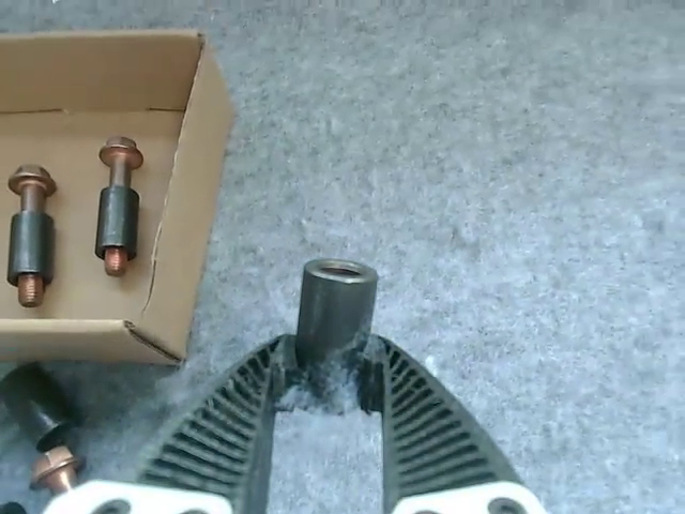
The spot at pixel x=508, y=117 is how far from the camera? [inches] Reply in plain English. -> The camera is separated from the spot at pixel x=508, y=117 by 10.5 in.
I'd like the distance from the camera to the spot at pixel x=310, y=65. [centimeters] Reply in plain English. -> From the viewpoint of this photo, the spot at pixel x=310, y=65 is 29.3 cm away.
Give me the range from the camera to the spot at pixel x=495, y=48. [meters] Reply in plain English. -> The distance between the lens and the spot at pixel x=495, y=48 is 0.289 m.
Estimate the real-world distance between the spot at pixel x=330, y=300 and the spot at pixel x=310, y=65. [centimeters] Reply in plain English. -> From the spot at pixel x=330, y=300 to the spot at pixel x=310, y=65 it is 22.6 cm.
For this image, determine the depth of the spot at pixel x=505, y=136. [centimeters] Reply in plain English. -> In camera coordinates, the spot at pixel x=505, y=136 has a depth of 26.1 cm.
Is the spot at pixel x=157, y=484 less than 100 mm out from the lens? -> Yes
